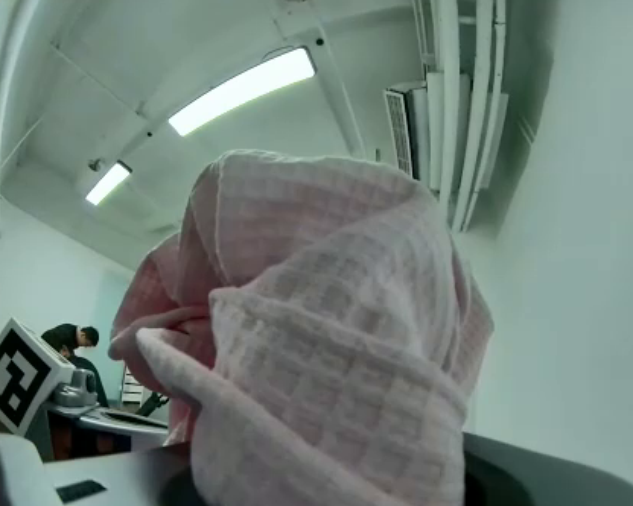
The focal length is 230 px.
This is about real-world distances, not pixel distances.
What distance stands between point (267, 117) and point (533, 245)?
2479 mm

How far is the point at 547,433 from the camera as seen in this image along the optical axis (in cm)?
57.4

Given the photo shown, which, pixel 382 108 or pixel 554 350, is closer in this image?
pixel 554 350

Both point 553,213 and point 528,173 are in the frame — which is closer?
point 553,213

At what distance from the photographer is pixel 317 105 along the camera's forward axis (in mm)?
2077

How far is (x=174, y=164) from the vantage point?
262.5 cm

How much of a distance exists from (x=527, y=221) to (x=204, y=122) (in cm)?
241.0

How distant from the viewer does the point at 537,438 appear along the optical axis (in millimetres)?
632

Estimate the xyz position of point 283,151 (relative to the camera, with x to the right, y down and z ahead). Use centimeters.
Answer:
(-37.2, -113.7, 257.3)

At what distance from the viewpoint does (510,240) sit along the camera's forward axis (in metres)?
1.50

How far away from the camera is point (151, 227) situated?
365.0cm

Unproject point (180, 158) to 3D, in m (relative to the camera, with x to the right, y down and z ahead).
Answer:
(-1.582, -1.145, 2.556)

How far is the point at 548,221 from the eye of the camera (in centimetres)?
95.0

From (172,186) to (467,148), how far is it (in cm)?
330.8

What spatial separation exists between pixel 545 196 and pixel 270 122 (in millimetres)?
2356

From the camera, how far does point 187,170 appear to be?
2732 millimetres

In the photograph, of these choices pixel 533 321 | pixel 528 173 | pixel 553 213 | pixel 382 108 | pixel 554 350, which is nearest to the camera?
pixel 554 350

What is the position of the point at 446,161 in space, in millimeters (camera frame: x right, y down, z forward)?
(934, -721, 1557)

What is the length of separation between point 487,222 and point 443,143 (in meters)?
1.08

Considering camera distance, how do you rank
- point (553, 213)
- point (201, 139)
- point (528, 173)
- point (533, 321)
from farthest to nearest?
1. point (201, 139)
2. point (528, 173)
3. point (533, 321)
4. point (553, 213)

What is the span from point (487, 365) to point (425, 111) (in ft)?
6.40

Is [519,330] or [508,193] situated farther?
[508,193]

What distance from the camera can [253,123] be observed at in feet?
7.45
